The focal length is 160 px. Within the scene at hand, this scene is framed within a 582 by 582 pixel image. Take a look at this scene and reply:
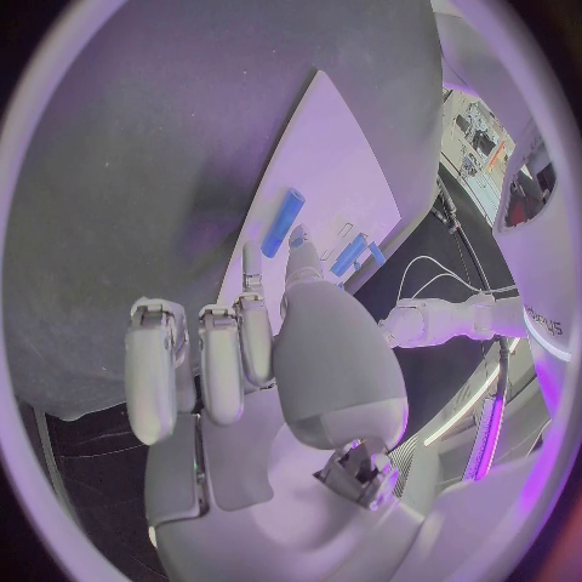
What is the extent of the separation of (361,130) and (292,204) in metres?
0.086

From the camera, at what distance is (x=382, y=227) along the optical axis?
300 mm

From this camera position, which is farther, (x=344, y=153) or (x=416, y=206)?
(x=416, y=206)

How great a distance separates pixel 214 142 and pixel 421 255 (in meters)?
0.894

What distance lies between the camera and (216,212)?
4.16 inches

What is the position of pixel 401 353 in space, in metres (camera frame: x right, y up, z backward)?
(0.743, -0.320, -0.858)

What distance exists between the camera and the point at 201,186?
0.280 feet

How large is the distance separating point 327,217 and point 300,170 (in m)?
0.072

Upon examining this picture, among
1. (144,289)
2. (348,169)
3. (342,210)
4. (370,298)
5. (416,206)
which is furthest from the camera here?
(370,298)

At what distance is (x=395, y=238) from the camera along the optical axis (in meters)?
0.471

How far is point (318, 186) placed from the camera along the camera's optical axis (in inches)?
5.20

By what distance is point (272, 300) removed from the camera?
0.813 ft

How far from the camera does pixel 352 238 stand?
0.701 feet

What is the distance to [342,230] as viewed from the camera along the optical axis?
192 mm

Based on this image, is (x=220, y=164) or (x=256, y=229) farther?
(x=256, y=229)

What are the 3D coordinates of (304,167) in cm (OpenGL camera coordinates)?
(1.5, 7.5, -11.2)

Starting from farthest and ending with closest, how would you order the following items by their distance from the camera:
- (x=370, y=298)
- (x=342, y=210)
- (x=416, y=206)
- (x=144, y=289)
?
(x=370, y=298) > (x=416, y=206) > (x=342, y=210) > (x=144, y=289)

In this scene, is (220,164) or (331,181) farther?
(331,181)

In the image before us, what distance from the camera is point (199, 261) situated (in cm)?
12.7

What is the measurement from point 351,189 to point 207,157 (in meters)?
0.145

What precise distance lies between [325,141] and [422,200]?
0.475 metres

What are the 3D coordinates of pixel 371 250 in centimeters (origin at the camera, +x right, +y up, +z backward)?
(18.1, 6.8, -31.1)

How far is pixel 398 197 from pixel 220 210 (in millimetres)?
305
